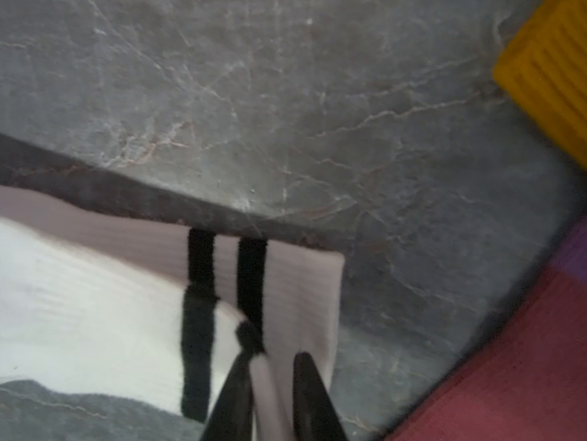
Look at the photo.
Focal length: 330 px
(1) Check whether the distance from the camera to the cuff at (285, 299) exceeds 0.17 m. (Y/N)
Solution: N
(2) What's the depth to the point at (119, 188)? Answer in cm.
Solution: 11.4
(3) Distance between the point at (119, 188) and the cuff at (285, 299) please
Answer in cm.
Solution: 7.0
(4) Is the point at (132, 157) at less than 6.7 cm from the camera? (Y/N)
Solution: N
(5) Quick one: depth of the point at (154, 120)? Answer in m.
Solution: 0.105
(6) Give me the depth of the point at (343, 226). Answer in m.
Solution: 0.109
